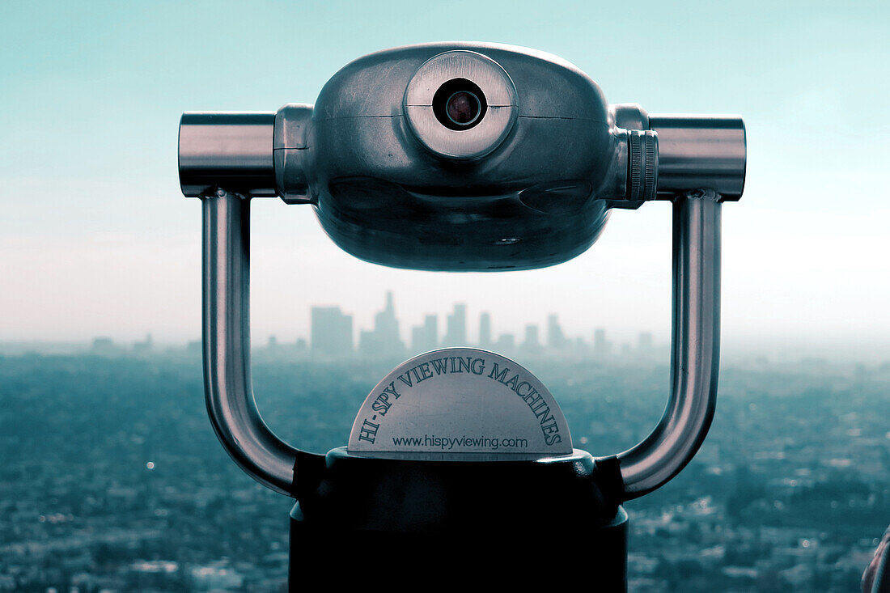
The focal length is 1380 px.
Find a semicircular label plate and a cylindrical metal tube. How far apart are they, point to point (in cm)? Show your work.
Semicircular label plate: pixel (459, 410), depth ≈ 122.4 cm
Cylindrical metal tube: pixel (684, 352), depth ≈ 128.5 cm
Offset across the image ≈ 21.6 cm
Depth offset = 128.5 - 122.4 = 6.1 cm
Distance = sqrt(offset across the image^2 + depth offset^2) = sqrt(21.6^2 + 6.1^2) = 22.4 cm
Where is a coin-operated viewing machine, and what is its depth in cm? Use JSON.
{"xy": [464, 212], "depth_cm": 120.6}
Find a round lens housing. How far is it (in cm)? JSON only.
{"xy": [459, 104], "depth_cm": 115.1}
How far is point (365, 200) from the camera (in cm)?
121.4
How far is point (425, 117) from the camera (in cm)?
113.8
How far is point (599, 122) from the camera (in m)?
1.197
